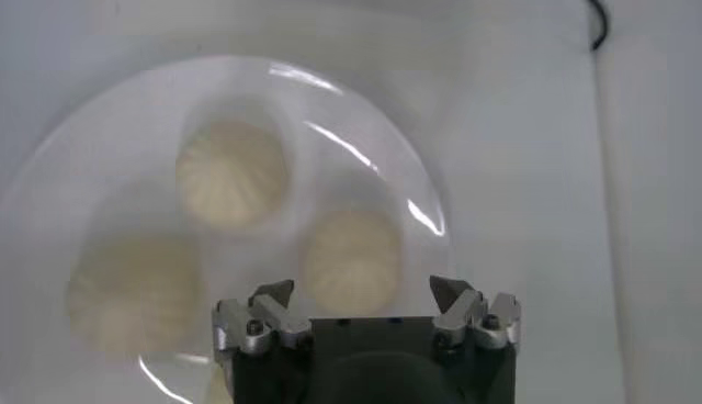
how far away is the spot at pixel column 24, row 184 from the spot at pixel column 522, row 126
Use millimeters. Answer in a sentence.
The spot at pixel column 24, row 184 lies at a distance from the spot at pixel column 522, row 126 of about 407 mm.
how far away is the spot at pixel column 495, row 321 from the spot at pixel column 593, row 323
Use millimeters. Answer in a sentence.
The spot at pixel column 495, row 321 lies at a distance from the spot at pixel column 593, row 323 of about 253 mm.
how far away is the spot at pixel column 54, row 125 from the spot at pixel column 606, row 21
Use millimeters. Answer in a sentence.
The spot at pixel column 54, row 125 lies at a distance from the spot at pixel column 606, row 21 of about 515 mm.
